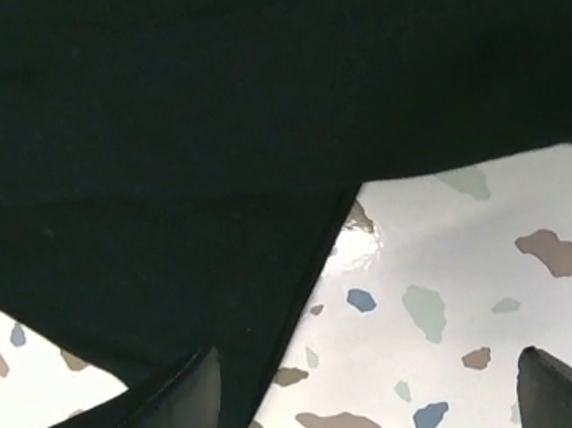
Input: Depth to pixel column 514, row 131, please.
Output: 17.2 centimeters
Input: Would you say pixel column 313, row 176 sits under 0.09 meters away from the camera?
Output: no
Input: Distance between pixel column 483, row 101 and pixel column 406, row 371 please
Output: 9.3 centimeters
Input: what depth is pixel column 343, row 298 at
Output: 20.9 centimeters
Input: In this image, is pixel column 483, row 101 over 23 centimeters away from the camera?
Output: no
